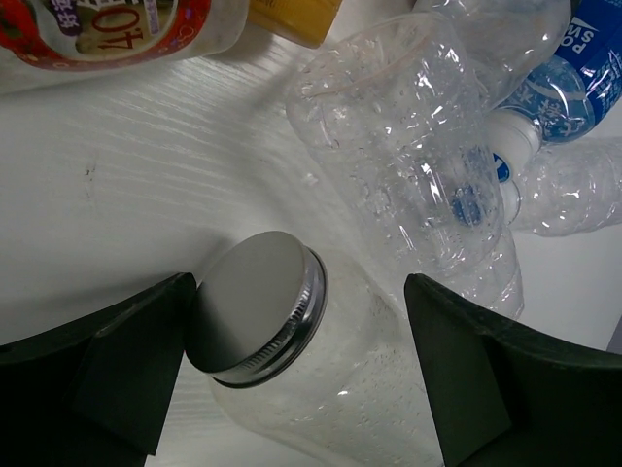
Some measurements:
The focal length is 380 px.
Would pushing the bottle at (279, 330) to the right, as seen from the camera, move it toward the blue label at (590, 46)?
Yes

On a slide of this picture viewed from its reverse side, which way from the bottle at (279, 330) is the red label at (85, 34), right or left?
Right

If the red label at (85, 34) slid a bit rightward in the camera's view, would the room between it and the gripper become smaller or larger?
Smaller

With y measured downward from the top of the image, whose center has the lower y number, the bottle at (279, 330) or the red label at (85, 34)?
The red label

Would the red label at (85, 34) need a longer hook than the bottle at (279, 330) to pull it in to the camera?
No

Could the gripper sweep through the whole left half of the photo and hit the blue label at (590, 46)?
No

